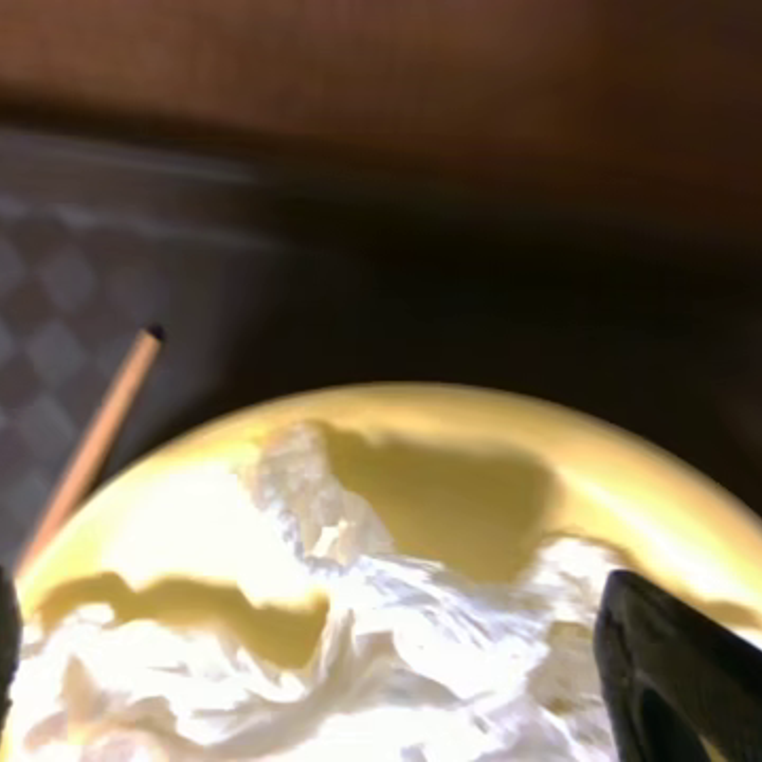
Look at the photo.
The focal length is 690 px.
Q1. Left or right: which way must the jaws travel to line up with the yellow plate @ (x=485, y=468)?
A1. It's right for the yellow plate @ (x=485, y=468).

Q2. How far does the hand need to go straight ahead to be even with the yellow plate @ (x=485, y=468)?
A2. The yellow plate @ (x=485, y=468): 52 mm.

